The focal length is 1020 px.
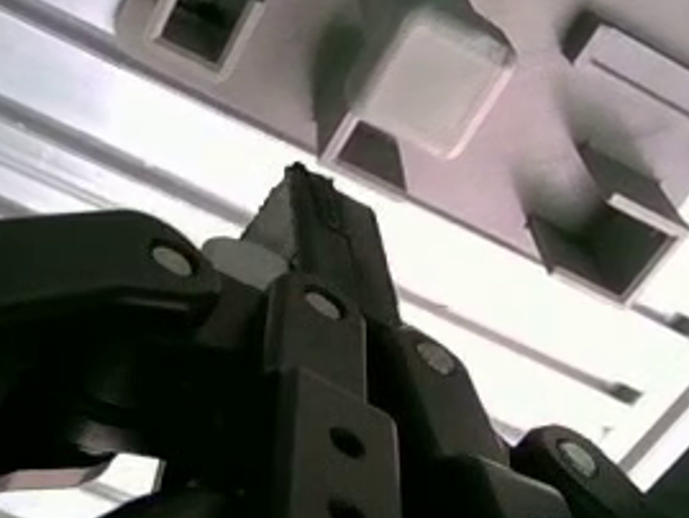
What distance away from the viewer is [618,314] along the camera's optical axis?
16.93 inches

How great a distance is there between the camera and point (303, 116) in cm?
37.4

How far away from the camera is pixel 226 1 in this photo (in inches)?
13.36

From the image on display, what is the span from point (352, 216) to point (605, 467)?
0.05 metres

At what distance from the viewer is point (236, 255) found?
0.472ft

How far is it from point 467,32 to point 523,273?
0.697ft

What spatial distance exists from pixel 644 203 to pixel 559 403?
4.91 inches

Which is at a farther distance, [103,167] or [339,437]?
[103,167]

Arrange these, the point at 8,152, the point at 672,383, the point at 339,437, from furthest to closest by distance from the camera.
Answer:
the point at 672,383 > the point at 8,152 > the point at 339,437

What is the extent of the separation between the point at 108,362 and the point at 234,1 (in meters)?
0.25

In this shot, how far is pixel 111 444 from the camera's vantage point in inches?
4.48

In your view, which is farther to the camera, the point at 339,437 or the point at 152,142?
the point at 152,142

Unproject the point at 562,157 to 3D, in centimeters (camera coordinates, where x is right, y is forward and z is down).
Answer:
(7.9, 38.6, -3.7)

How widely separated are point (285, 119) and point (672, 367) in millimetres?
200

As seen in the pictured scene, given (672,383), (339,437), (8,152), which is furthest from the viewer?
(672,383)

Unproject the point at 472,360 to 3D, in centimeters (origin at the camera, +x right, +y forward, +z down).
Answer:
(5.4, 43.9, 4.3)

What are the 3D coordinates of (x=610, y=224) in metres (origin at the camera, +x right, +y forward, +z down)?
(0.099, 0.392, -0.013)

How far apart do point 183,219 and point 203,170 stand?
23 mm

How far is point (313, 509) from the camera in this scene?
8.3cm

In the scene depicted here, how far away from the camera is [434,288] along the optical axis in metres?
0.42

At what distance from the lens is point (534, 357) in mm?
440

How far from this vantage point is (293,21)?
355 mm
